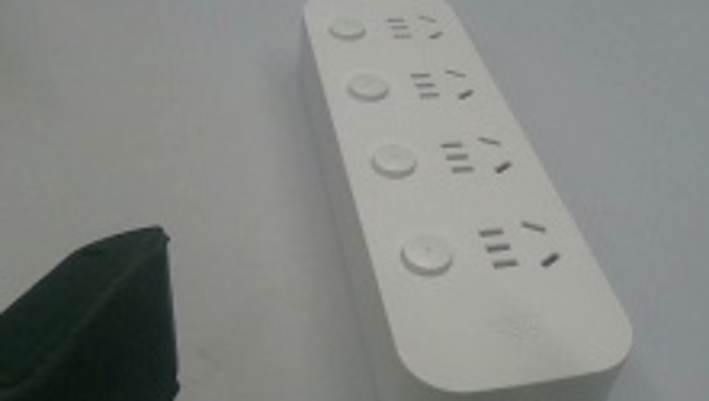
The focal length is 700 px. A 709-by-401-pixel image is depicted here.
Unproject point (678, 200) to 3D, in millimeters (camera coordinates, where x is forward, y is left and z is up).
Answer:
(278, -131, 0)

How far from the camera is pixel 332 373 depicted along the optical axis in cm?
20.7

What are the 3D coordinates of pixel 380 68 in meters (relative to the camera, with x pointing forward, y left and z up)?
(0.271, -0.010, 0.051)

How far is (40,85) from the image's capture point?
298mm

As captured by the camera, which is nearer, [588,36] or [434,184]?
[434,184]

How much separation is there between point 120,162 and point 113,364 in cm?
20.2

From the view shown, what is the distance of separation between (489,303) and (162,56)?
204 mm

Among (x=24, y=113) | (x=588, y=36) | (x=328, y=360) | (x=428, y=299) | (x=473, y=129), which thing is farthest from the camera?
(x=588, y=36)

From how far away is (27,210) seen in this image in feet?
0.803

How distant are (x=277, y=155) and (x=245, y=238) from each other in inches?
1.84

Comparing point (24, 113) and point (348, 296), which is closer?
point (348, 296)

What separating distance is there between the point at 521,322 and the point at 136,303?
127mm

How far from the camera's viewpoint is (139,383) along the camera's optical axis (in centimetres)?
8.4

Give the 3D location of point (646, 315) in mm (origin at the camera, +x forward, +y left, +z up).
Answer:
(233, -99, -39)

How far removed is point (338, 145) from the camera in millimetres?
238

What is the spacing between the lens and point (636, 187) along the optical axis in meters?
0.282

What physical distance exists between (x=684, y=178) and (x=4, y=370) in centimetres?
28.5

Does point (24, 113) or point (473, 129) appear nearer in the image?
point (473, 129)

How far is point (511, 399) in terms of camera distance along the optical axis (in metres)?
0.175

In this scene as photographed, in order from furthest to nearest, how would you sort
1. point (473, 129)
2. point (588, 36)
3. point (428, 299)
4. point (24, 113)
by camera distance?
point (588, 36)
point (24, 113)
point (473, 129)
point (428, 299)

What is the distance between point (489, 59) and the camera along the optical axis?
344mm

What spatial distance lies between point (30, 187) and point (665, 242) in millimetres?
235

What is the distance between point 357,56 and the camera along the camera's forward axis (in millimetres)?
276
